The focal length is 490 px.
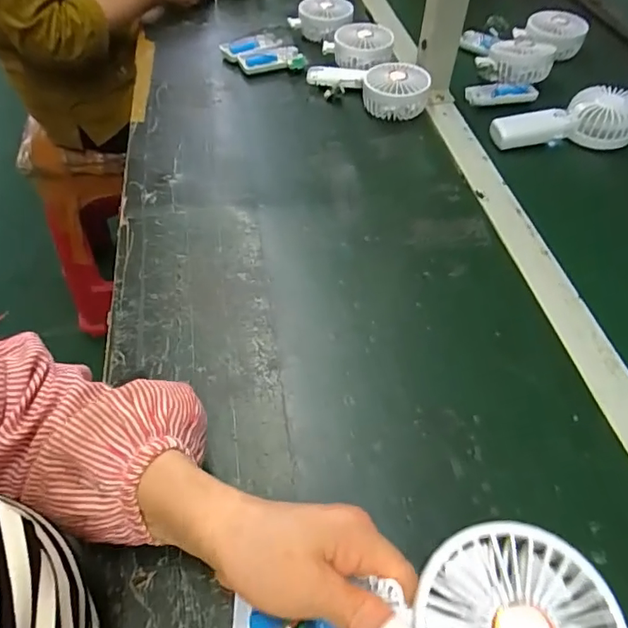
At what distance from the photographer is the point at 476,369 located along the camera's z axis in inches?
16.51

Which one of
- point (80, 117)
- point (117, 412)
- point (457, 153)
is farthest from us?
point (80, 117)

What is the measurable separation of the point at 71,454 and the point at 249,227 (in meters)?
0.318

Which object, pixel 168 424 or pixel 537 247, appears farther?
pixel 537 247

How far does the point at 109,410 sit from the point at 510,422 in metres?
0.296

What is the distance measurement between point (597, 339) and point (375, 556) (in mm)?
318

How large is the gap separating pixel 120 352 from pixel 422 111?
0.501m

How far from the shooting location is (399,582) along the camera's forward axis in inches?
9.26

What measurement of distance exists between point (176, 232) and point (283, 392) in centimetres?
22.9

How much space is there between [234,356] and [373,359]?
0.122m

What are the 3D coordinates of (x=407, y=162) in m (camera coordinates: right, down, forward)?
(0.113, -0.184, 0.600)

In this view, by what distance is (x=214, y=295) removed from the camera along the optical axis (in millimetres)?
469

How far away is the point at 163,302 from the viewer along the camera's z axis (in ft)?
1.524

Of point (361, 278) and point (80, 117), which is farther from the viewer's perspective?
point (80, 117)

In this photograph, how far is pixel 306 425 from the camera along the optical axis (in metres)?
0.383

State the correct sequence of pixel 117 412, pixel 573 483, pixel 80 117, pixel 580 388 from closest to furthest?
pixel 117 412
pixel 573 483
pixel 580 388
pixel 80 117

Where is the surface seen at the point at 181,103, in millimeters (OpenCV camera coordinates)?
(-190, -299, 703)

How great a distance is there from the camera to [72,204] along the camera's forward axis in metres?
1.079

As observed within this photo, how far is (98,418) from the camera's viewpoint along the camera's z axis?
0.275 metres

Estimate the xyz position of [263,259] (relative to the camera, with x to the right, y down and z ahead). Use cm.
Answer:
(-5.2, -5.5, 50.0)

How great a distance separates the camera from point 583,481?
14.02 inches

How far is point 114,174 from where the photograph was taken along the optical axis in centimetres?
102.1

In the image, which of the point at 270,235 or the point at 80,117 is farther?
the point at 80,117
